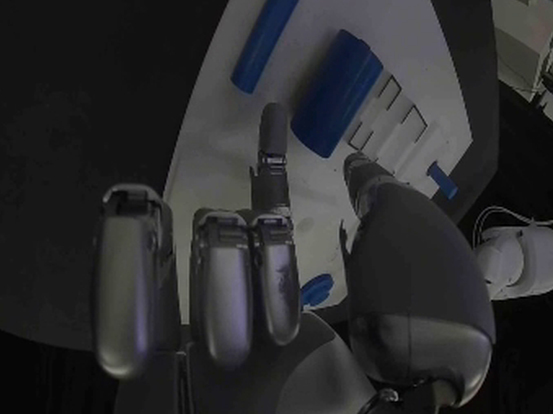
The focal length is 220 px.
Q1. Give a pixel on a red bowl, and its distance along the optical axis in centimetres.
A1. Can't see any red bowl

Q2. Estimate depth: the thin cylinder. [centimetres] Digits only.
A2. 9.7

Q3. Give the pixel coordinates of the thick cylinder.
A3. (333, 90)

